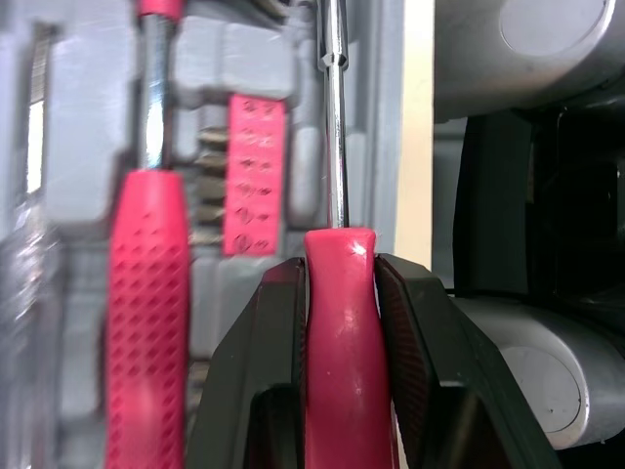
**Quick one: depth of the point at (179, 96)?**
0.110 metres.

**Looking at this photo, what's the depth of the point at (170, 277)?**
0.106 metres.

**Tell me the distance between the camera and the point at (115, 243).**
0.105 metres.

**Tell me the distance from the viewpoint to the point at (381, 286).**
0.090 metres.

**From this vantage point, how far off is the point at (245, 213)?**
0.113 metres.

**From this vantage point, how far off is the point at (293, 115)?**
0.119 metres.

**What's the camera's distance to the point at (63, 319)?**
0.107 metres.

